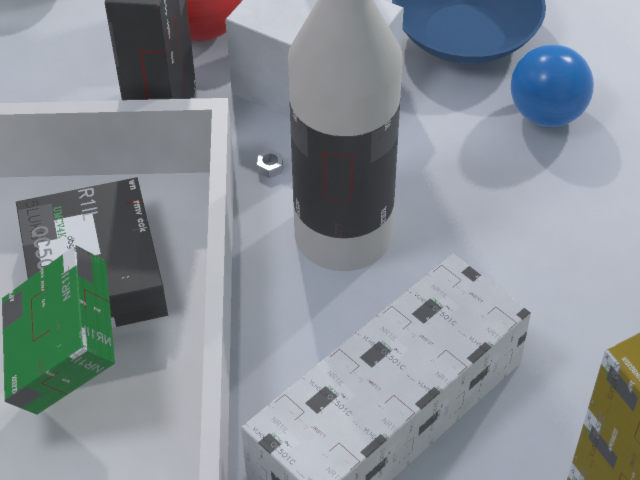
| the bowl at (471, 27) to the box at (56, 331) straight line (centimeters) | 49.6 |
| the nut at (270, 158) distance to camera (centimeters) | 106.1 |
| depth order the bowl at (471, 27) vs the box at (56, 331) - farther | bowl |
| measured depth of the surface at (576, 230) (centimeters) | 101.9 |
| estimated depth of the surface at (550, 203) (centimeters) | 103.6 |
| sensor-to-surface at (383, 250) distance (centimeters) | 100.1 |
| the surface at (580, 23) range from camera (centimeters) | 116.3 |
